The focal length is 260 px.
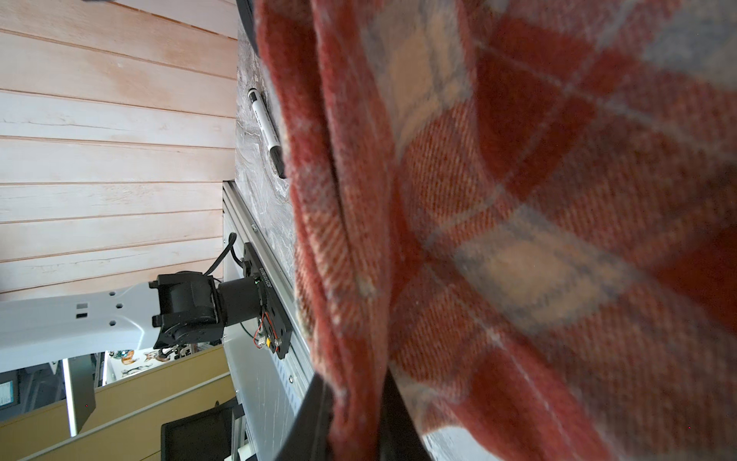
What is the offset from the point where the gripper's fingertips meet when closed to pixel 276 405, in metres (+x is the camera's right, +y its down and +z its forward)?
(-0.138, 0.230, 0.345)

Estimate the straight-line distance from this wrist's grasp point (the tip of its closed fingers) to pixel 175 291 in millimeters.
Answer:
305

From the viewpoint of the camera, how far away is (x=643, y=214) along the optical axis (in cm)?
7.1

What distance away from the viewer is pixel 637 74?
65 millimetres

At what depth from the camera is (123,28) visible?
34.1cm

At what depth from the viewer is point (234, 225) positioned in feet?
1.66

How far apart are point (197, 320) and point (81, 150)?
314 millimetres

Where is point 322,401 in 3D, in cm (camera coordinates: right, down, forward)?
(-0.9, 4.2, 6.7)

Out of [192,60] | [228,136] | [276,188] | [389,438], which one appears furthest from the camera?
[228,136]

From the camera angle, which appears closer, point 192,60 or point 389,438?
point 389,438

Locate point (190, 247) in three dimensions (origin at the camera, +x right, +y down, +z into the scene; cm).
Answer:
(-37.7, 4.1, 58.5)

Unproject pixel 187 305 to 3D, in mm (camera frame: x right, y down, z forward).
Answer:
(-201, 86, 307)

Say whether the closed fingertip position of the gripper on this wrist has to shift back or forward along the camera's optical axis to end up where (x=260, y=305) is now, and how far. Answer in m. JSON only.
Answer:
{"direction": "forward", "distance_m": 0.283}

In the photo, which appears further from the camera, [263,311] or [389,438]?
[263,311]

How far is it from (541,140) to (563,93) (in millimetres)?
13

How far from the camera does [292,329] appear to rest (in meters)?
0.34

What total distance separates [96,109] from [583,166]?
54.6 centimetres

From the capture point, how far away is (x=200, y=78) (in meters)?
0.44

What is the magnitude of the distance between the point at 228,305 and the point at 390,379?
333mm

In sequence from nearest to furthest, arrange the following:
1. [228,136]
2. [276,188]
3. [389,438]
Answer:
[389,438]
[276,188]
[228,136]

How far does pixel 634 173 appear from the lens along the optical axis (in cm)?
7.0

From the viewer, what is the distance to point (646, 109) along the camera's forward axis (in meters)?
0.07

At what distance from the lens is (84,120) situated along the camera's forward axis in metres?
0.37

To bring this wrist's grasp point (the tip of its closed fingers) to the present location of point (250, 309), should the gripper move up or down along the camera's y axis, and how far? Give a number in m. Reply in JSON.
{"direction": "down", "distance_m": 0.058}

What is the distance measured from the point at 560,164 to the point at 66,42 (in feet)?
1.73

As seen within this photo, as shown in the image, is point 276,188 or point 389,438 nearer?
point 389,438

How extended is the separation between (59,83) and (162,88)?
11.2cm
